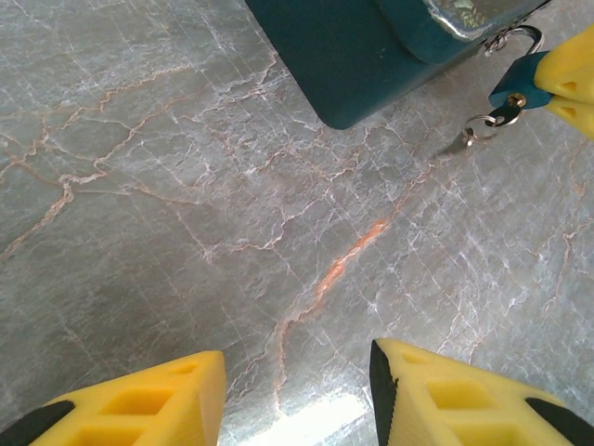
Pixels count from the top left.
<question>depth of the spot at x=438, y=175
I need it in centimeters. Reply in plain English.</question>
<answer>Along the camera's viewing axis, the spot at x=438, y=175 is 20.4 cm out.</answer>
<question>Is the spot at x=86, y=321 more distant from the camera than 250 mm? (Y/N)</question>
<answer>N</answer>
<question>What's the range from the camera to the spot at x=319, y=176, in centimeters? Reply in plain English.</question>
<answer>The depth of the spot at x=319, y=176 is 16.9 cm.</answer>
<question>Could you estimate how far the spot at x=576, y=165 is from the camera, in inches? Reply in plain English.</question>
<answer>The spot at x=576, y=165 has a depth from the camera of 10.7 in.</answer>
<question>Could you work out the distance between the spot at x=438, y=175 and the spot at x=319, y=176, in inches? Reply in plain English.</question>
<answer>Going straight from the spot at x=438, y=175 to the spot at x=319, y=176 covers 3.1 in.</answer>
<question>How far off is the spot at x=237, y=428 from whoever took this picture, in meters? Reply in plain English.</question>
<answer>The camera sees the spot at x=237, y=428 at a depth of 0.130 m.</answer>
